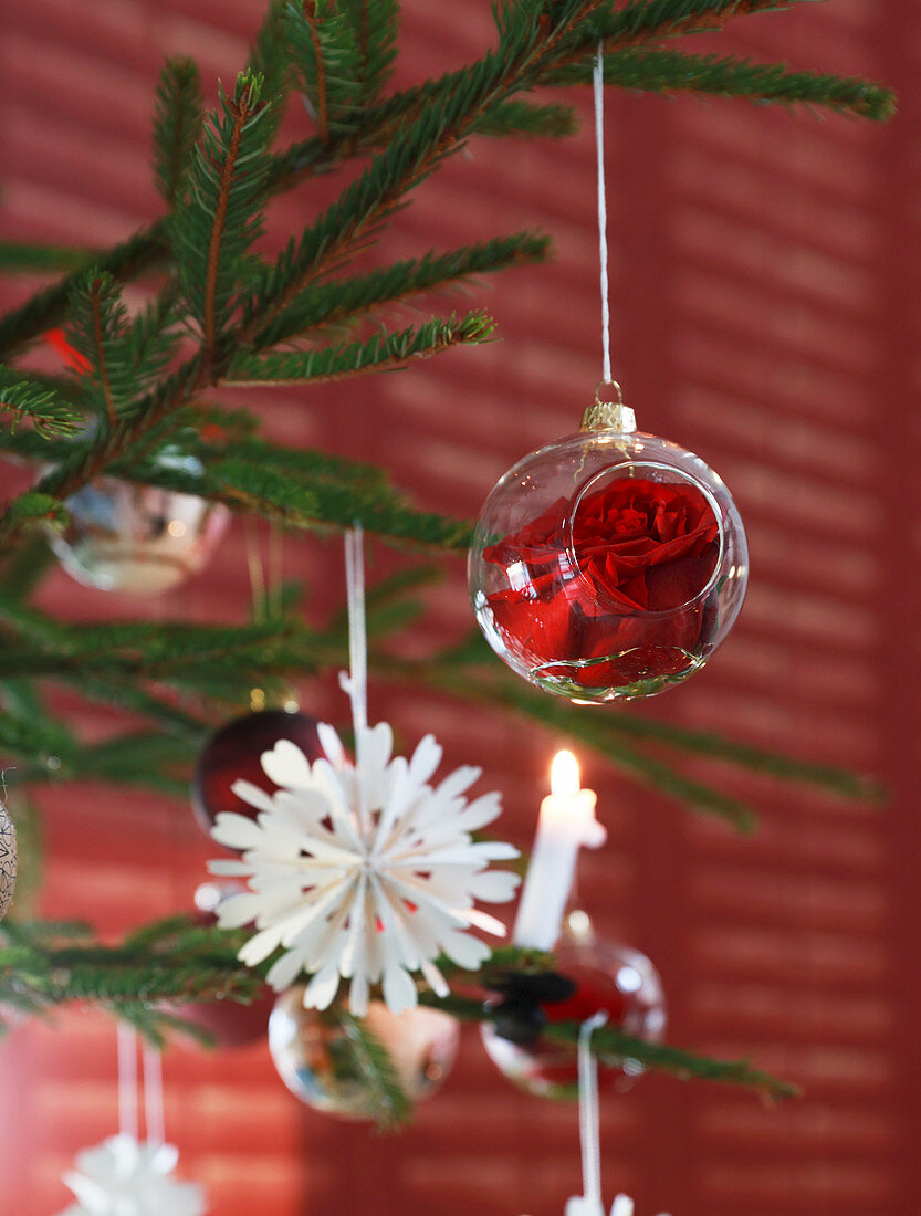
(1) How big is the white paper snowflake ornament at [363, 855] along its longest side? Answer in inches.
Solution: 6.0
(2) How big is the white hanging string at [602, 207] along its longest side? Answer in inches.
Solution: 3.8
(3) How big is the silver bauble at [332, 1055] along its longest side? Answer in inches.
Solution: 2.8
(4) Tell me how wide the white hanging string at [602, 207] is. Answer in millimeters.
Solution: 2
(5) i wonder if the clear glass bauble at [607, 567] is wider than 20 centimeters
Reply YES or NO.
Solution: NO
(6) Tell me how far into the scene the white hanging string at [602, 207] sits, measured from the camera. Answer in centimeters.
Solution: 66.2
